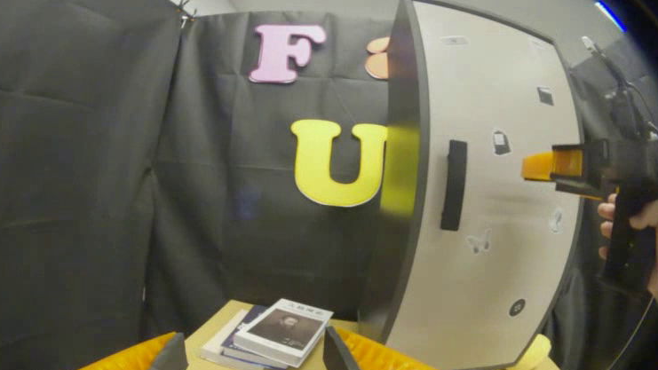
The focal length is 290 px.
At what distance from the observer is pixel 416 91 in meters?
0.47

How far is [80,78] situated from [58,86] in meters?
0.10

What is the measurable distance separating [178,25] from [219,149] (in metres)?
0.77

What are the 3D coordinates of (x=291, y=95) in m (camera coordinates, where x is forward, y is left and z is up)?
(0.986, 0.122, 0.373)

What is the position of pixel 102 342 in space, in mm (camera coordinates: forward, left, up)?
(664, 824, -696)

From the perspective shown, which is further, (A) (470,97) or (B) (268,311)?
(B) (268,311)

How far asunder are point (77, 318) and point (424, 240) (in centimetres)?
110.4

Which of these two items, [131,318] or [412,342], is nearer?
[412,342]

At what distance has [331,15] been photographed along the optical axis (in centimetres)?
102.6

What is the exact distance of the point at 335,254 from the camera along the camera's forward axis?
3.164 ft

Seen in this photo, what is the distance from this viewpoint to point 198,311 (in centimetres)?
92.5

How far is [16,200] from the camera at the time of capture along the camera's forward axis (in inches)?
16.45

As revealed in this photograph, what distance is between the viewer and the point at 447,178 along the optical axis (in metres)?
0.43

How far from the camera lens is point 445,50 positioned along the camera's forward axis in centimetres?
44.5

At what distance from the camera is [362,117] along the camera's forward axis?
100.8 centimetres

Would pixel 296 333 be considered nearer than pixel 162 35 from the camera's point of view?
Yes

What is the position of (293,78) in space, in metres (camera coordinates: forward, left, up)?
(0.994, 0.113, 0.454)

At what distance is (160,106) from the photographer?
3.098 feet

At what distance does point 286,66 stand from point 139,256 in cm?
101.9

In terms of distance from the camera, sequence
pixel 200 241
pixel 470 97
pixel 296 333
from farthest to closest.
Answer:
pixel 200 241, pixel 296 333, pixel 470 97

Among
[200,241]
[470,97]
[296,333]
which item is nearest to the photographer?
[470,97]

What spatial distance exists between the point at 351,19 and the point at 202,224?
114.8cm

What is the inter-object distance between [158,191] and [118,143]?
258 millimetres
